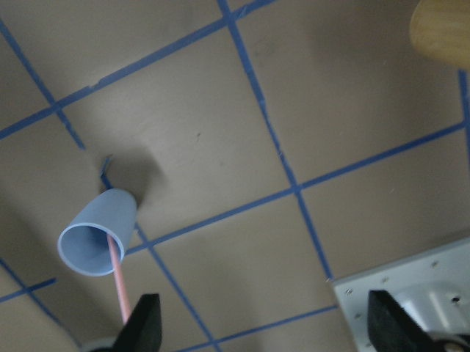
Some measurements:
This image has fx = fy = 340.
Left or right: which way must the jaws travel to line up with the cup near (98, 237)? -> Left.
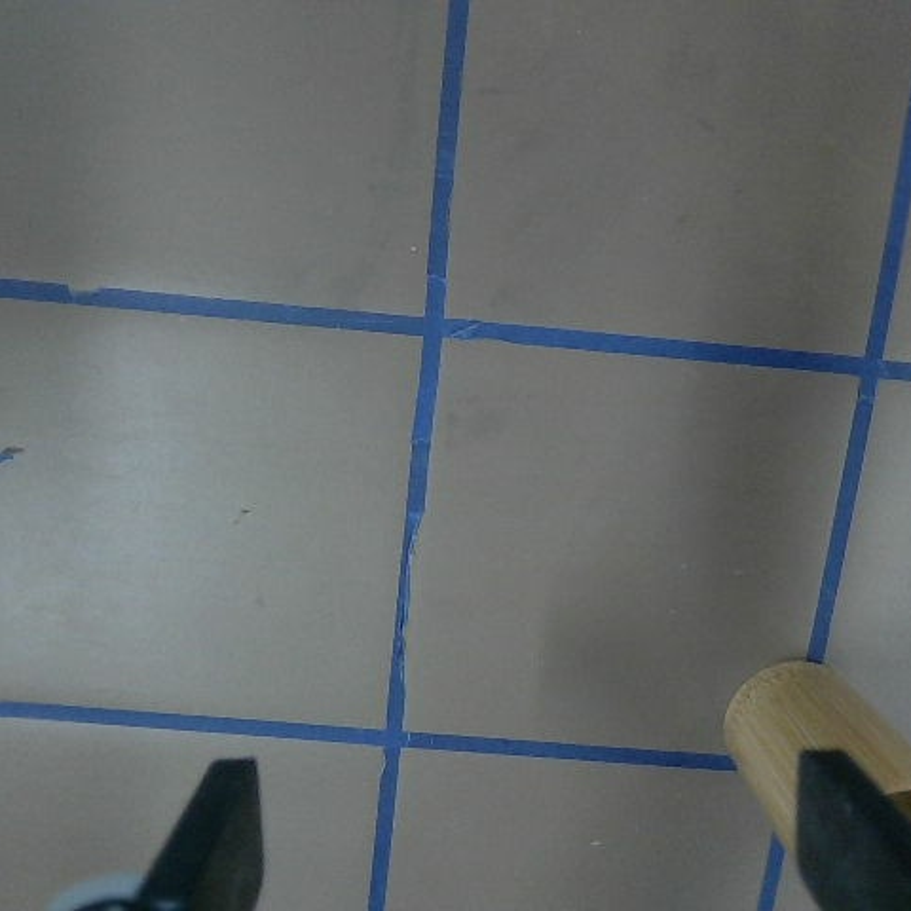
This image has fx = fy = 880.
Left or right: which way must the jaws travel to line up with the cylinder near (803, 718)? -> Right.
